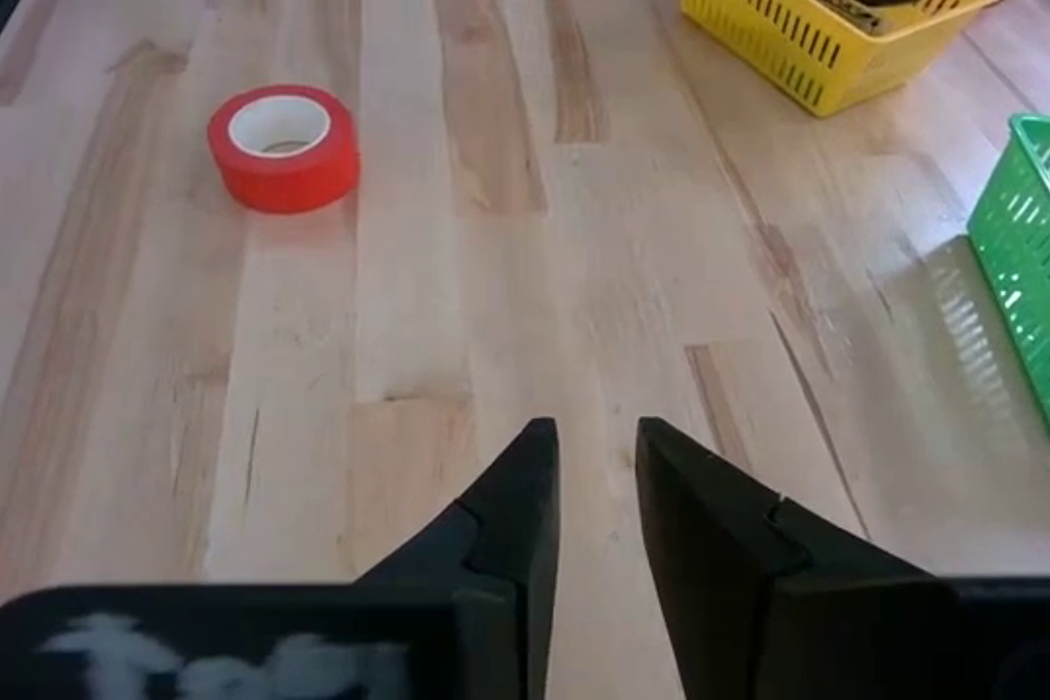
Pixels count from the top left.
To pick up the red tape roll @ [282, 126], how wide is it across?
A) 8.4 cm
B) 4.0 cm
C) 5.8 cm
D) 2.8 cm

C) 5.8 cm

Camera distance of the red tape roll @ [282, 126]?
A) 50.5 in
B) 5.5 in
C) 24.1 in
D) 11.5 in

D) 11.5 in

